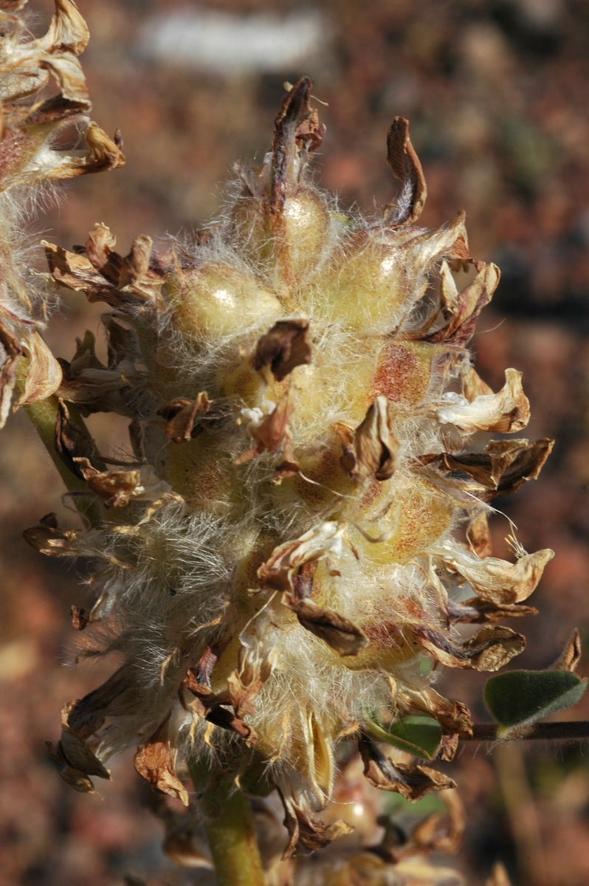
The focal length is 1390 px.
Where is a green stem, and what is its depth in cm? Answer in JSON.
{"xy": [46, 435], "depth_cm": 15.8}
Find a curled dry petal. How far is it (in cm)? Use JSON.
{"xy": [291, 145], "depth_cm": 14.8}
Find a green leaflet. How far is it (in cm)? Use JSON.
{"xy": [409, 735], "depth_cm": 15.7}
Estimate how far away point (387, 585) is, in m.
0.146
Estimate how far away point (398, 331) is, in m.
0.147
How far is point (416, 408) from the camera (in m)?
0.146
